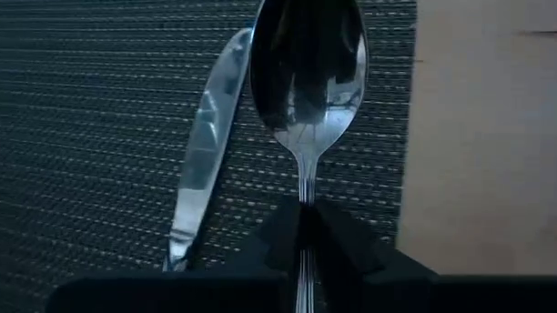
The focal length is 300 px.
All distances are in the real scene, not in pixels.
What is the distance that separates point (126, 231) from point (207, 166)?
0.06m

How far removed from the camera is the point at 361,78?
4.54 inches

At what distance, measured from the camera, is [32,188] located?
0.19 m

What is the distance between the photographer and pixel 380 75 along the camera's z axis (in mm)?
134

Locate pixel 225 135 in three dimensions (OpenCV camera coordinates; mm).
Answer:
(-26, -11, 147)

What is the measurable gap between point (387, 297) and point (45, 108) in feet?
0.80

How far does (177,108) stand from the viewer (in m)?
0.17

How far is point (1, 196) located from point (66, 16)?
13.4 centimetres

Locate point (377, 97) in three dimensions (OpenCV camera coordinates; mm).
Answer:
(44, -26, 133)

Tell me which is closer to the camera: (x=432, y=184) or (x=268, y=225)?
(x=268, y=225)

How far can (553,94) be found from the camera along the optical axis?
112 millimetres

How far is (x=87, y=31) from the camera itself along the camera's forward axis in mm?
203

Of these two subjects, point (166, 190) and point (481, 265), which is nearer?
point (481, 265)

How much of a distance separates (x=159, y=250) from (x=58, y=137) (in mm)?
113

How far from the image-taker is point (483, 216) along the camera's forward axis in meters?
0.11

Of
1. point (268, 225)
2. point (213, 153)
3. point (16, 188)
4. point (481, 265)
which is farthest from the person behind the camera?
point (16, 188)

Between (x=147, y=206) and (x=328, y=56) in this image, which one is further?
(x=147, y=206)

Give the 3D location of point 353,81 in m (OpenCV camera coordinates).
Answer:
(0.029, -0.029, 0.115)

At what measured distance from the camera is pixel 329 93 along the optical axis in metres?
0.12

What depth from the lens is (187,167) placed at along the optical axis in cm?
15.4

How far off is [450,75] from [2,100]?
0.29 meters

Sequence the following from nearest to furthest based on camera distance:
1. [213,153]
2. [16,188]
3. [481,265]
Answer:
[481,265]
[213,153]
[16,188]

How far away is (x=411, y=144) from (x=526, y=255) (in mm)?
57
